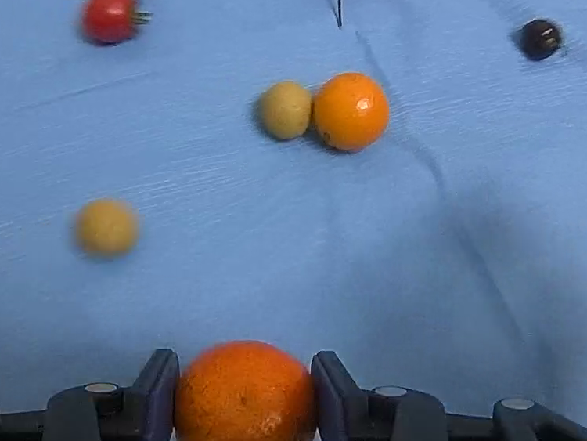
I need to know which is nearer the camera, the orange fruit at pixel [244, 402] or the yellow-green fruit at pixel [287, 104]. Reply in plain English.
Between the orange fruit at pixel [244, 402] and the yellow-green fruit at pixel [287, 104], the one that comes first in depth is the orange fruit.
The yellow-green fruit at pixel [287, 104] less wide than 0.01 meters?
no
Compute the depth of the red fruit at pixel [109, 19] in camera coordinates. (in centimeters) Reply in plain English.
The distance between the lens and the red fruit at pixel [109, 19] is 29 centimeters.
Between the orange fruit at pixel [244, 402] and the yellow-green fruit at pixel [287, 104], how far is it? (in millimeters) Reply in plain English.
In the real scene, the yellow-green fruit at pixel [287, 104] and the orange fruit at pixel [244, 402] are separated by 187 millimeters, point to point.
